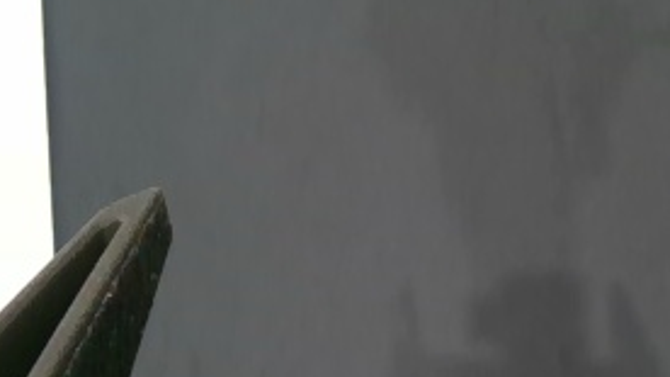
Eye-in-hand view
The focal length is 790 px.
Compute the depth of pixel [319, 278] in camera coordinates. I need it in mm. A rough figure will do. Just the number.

423

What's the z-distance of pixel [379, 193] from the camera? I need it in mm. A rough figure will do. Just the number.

418

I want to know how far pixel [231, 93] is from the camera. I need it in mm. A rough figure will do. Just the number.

442

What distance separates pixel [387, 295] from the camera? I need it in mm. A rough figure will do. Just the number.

413

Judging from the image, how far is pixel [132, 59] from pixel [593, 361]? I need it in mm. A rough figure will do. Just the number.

299

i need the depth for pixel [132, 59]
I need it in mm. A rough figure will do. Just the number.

458

